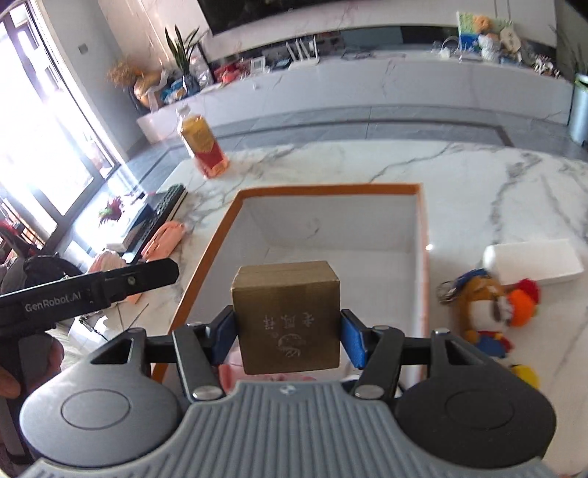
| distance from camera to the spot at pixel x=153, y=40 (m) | 1.59 |
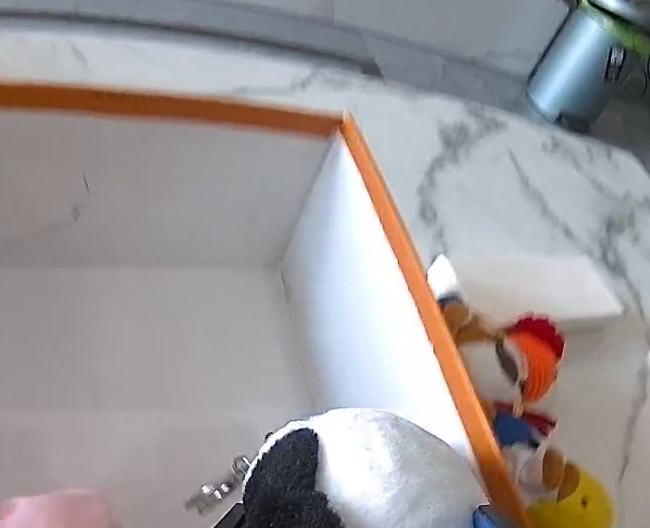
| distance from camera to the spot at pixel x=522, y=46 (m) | 1.94 |
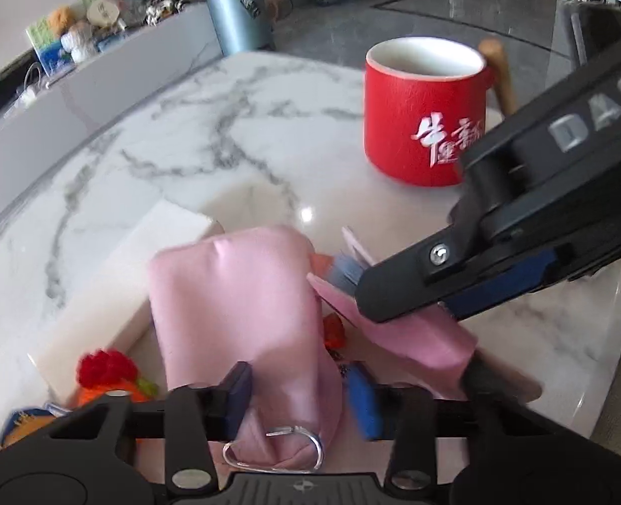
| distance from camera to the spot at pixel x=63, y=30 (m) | 1.14 |
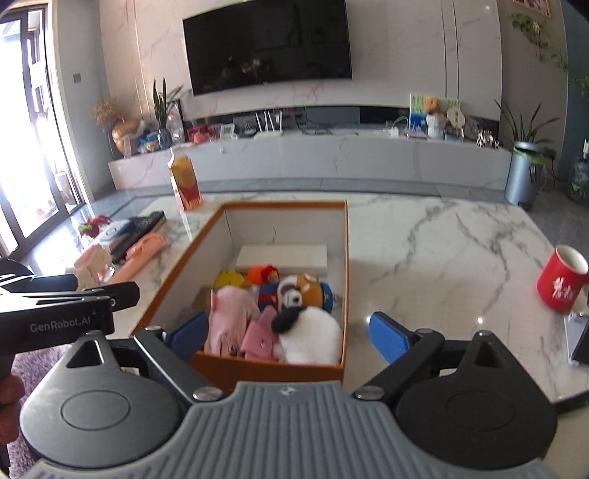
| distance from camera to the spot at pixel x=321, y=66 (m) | 1.55 |
